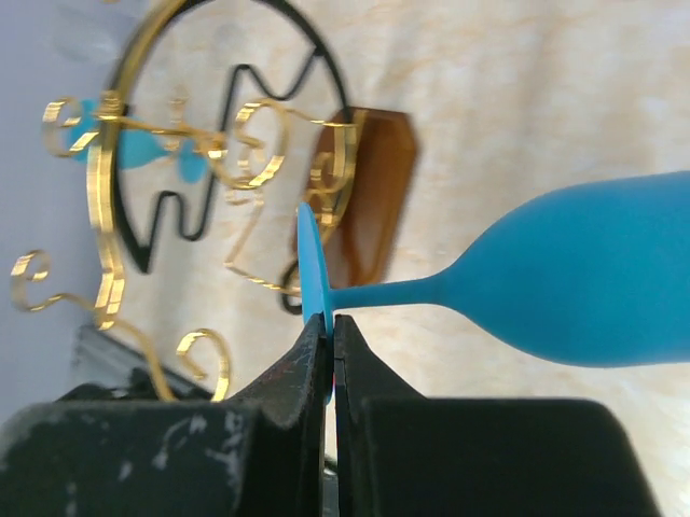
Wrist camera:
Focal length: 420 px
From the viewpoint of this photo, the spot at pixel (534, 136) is 38.7 cm away.
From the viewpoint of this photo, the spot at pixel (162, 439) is 3.2 cm away.
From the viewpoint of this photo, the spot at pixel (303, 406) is 7.2 cm away.
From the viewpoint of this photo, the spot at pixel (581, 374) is 36.0 cm away.
